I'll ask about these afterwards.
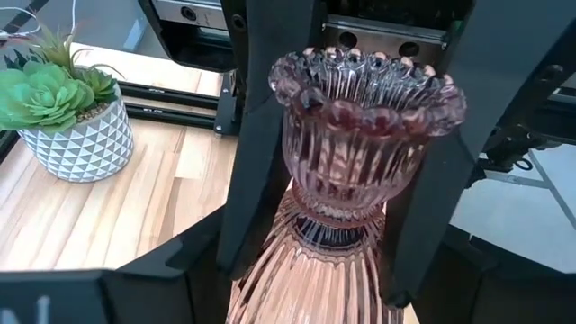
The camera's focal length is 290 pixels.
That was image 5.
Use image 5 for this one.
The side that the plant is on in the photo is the left.
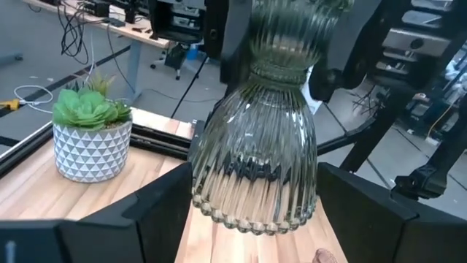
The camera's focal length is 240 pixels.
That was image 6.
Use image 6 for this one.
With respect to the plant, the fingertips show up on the right side of the frame.
